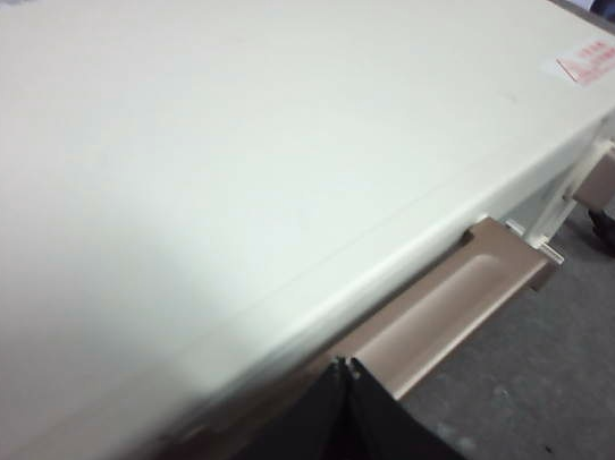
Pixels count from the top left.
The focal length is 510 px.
left or right of the jaws: the beige bar handle
right
What is the remaining forward travel for the fingers to reach the beige bar handle? (in mm)
38
